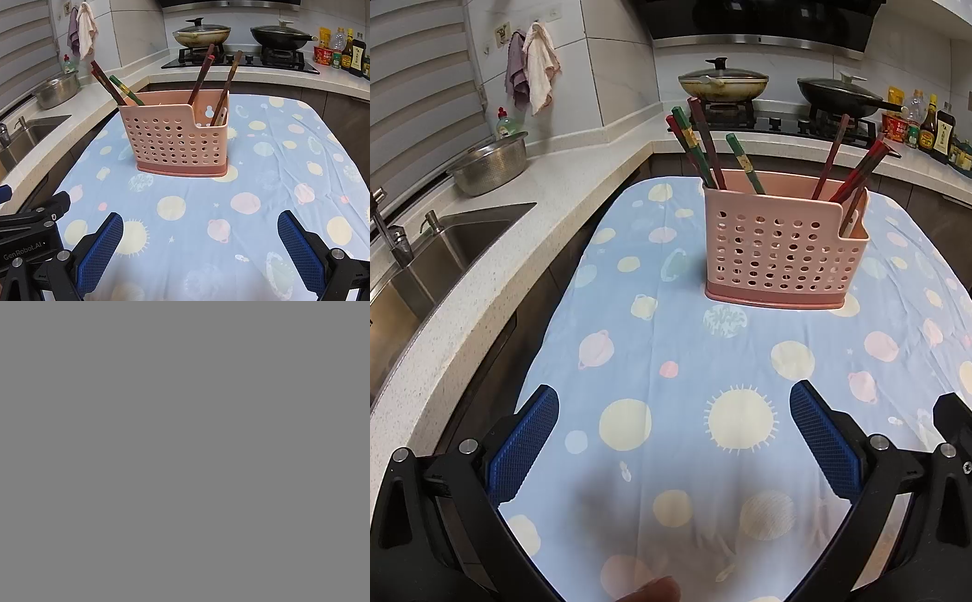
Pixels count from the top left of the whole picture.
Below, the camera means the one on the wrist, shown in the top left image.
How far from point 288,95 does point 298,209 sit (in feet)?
1.93

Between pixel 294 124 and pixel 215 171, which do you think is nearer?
pixel 215 171

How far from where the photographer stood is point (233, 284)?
193mm

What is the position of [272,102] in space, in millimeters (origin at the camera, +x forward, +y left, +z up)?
(554, -275, 157)

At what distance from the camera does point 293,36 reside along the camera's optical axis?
66.0 cm

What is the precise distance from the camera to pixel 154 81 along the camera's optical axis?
836 mm

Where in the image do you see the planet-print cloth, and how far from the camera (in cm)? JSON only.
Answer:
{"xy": [277, 169], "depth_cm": 34.0}

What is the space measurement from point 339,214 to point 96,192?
0.46 meters

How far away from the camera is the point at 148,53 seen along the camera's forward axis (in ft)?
3.48

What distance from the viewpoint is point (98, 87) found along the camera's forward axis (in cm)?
83.0

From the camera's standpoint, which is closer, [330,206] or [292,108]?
[330,206]

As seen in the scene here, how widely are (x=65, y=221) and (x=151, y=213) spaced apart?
0.18m

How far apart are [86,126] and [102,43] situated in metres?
0.54

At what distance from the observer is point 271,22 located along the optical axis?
94.2cm

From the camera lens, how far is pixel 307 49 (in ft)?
3.13

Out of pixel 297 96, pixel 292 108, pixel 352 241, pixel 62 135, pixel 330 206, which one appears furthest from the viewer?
pixel 297 96

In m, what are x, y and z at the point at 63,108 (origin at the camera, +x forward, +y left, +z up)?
(0.693, 0.520, 0.186)

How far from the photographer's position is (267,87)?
27.66 inches
